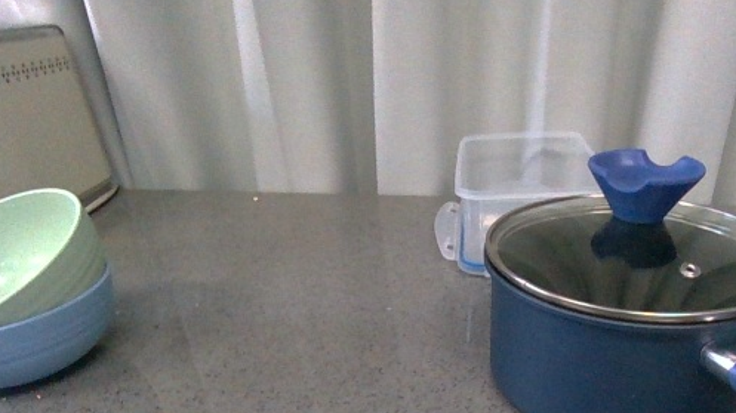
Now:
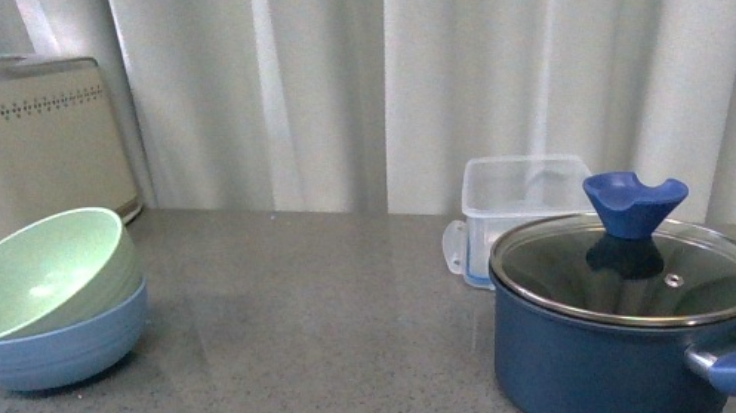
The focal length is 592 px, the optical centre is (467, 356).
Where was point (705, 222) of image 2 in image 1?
[713, 203]
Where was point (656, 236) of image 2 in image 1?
[669, 220]
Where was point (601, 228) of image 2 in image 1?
[608, 211]
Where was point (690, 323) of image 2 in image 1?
[708, 319]
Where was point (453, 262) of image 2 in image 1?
[446, 247]
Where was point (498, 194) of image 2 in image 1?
[493, 174]
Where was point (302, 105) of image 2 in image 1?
[285, 79]
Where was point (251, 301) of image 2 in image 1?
[229, 289]
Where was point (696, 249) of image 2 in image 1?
[712, 235]
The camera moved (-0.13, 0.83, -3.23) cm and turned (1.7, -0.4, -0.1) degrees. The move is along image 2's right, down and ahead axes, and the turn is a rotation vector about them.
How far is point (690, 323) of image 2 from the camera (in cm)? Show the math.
Same point in image 1: (708, 319)
Lens distortion: small
Corrected for the turn = (708, 319) rotated by (-1.7, 0.4, 0.1) degrees = (713, 337)
Disparity in x = 713 - 690 = 23 px
Pixels from centre = 713 - 467 = 246 px
Depth = (focal length * move right - pixels from centre * move ahead) / disparity = (592 * (-0.13) - 246 * (-3.23)) / 23 = (-76.96 - (-794.58)) / 23 = 717.62 / 23 = 31.2 cm
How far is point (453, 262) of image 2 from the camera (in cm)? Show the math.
Same point in image 1: (446, 247)
Lens distortion: small
Corrected for the turn = (446, 247) rotated by (-1.7, 0.4, 0.1) degrees = (450, 265)
Disparity in x = 450 - 453 = -3 px, too small to triangulate
Estimated depth ~ 57.8 cm
